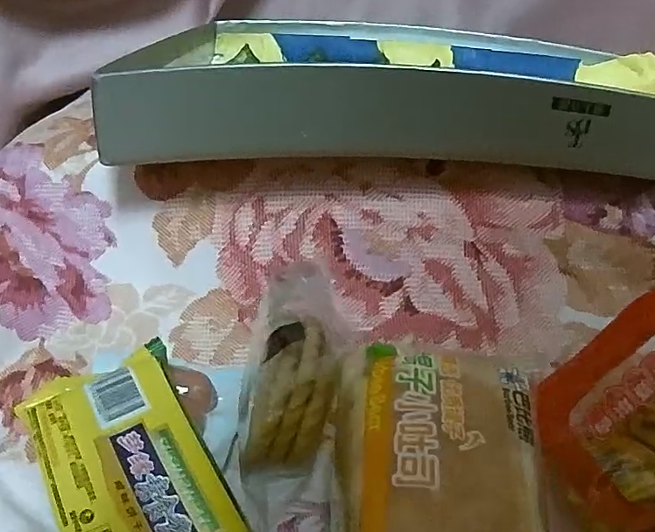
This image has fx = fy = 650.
- what depth is the yellow snack pack at 134,491 at
I need it in cm. Digits only.
= 17.1
- please estimate depth for the spot at pixel 186,482
I need it in cm. Digits only.
= 17.4
- The grey tray at 440,123 closer than the bread pack at 449,500? Write 1 for yes and 0 for no.
= 0
- What depth does the camera see the spot at pixel 268,492 at? I need it in cm. Digits only.
= 19.8
- the depth at the spot at pixel 529,87? I need it in cm. Digits only.
= 22.4
